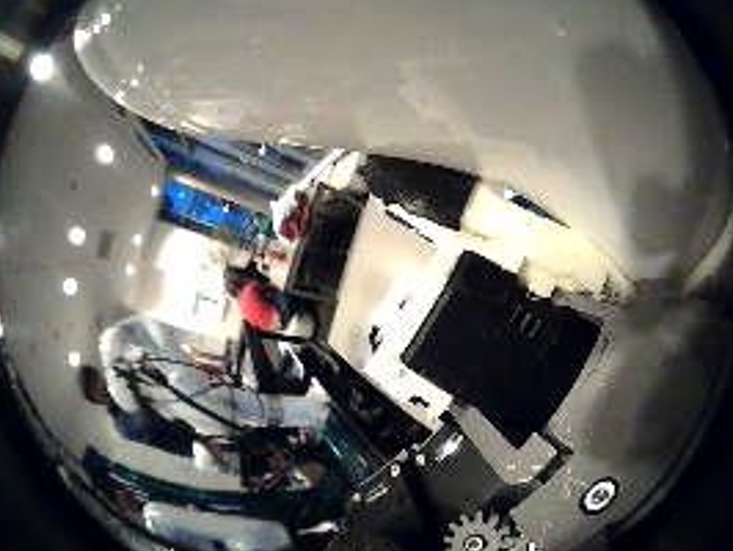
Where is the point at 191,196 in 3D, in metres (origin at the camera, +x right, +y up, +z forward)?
(-4.879, 2.029, 4.422)

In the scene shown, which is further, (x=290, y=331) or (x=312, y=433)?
(x=290, y=331)

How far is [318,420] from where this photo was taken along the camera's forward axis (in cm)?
54.5

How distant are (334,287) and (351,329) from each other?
55.17 inches

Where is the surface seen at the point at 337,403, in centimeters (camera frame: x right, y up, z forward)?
(-8.0, -35.4, 52.7)

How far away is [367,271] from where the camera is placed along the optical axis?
679 mm

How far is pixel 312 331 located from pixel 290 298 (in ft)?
1.356

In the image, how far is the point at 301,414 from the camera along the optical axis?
53.1 centimetres

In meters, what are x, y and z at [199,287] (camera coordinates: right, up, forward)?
(-4.424, -0.439, 4.650)

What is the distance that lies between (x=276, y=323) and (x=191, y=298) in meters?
4.465

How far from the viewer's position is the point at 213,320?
15.929ft

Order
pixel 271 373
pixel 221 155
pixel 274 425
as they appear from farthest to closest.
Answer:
pixel 221 155 > pixel 271 373 > pixel 274 425

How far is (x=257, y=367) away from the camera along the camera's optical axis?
2.665 ft

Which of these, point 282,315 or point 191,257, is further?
point 191,257

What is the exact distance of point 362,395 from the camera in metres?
0.546

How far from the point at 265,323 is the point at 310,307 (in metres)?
0.495

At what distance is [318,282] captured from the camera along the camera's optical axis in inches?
92.80

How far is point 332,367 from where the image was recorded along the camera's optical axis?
1040 mm

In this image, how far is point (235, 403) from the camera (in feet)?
1.327

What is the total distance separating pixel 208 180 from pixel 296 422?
613.7cm

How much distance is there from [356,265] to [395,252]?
193mm

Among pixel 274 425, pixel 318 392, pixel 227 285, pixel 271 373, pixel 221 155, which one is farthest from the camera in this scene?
pixel 221 155
